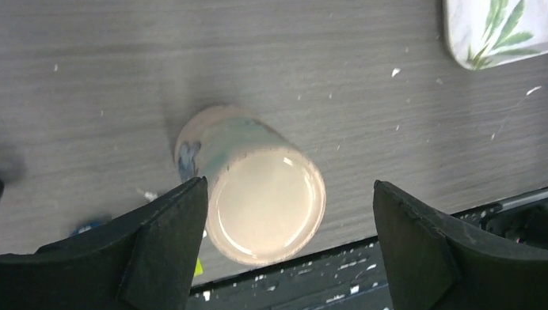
<question>Which is at less depth: the spot at pixel [214, 228] or the spot at pixel [543, 283]?</question>
<answer>spot at pixel [543, 283]</answer>
<question>Which is at less depth: the spot at pixel [359, 275] or the spot at pixel [89, 32]?</question>
<answer>spot at pixel [89, 32]</answer>
<question>Which is at less depth: the spot at pixel [358, 3] or the spot at pixel [272, 176]?</question>
<answer>spot at pixel [272, 176]</answer>
<question>Work out how far the spot at pixel [272, 176] is from the spot at pixel [89, 32]. Report lengths in inches. Digits only.</question>
<answer>7.6</answer>
